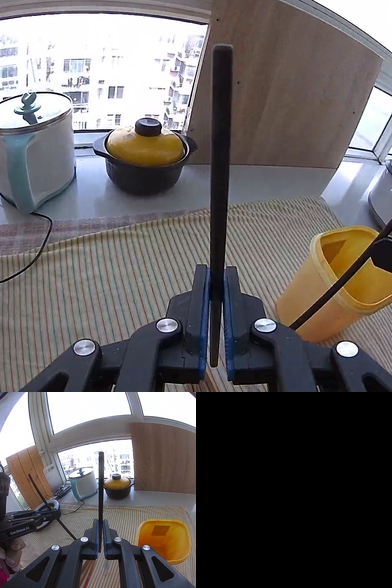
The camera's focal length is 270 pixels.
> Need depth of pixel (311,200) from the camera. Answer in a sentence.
Pixel (311,200) sits 59.0cm from the camera.
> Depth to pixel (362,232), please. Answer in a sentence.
As far as I can tell, pixel (362,232) is 31.9cm from the camera.
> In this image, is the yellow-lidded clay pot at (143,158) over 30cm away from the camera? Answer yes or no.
Yes
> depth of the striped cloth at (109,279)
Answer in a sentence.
Measured from the camera, the striped cloth at (109,279) is 33.9cm away.
